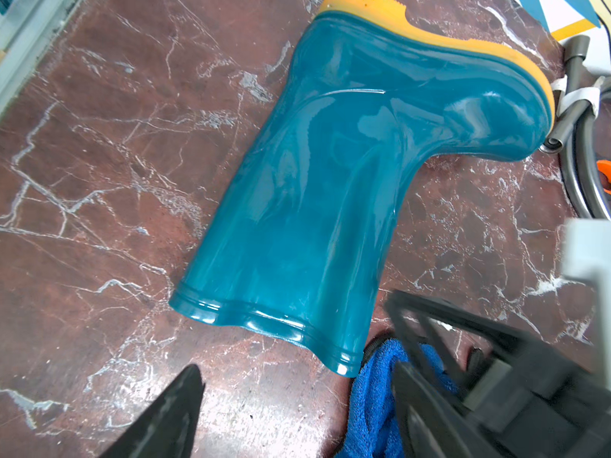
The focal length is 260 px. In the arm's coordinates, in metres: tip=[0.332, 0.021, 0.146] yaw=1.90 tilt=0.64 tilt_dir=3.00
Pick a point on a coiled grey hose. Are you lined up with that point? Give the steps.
Coiled grey hose: pixel (578, 166)
Where the gripper would land, going straight down: (250, 310)
Offset right in the image ≈ 0.406 m
Offset up in the image ≈ 0.141 m
Image right, in the arm's axes = (cos(yaw), sin(yaw)) = (cos(1.90), sin(1.90)) = (-0.323, 0.946)
Image up, in the arm's axes = (-sin(yaw), cos(yaw)) = (-0.946, -0.323)
Move = offset right × image right + offset up × image up = 0.406 × (-0.323, 0.946) + 0.141 × (-0.946, -0.323) = (-0.265, 0.339) m
Target = tip + move = (0.332, 0.021) + (-0.265, 0.339) = (0.067, 0.360) m
Length of the move = √((-0.265)² + 0.339²) = 0.430 m
Lined up (within 0.02 m)? 0.430 ≥ 0.02, so no
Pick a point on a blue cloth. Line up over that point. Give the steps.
Blue cloth: pixel (372, 434)
Where the gripper would land, going straight down: (250, 310)
Offset right in the image ≈ 0.105 m
Offset up in the image ≈ -0.106 m
Image right, in the arm's axes = (cos(yaw), sin(yaw)) = (cos(1.90), sin(1.90)) = (-0.323, 0.946)
Image up, in the arm's axes = (-sin(yaw), cos(yaw)) = (-0.946, -0.323)
Move = offset right × image right + offset up × image up = 0.105 × (-0.323, 0.946) + (-0.106) × (-0.946, -0.323) = (0.066, 0.134) m
Target = tip + move = (0.332, 0.021) + (0.066, 0.134) = (0.398, 0.155) m
Length of the move = √(0.066² + 0.134²) = 0.149 m
Lined up before the move (within 0.02 m)? 0.149 ≥ 0.02, so no
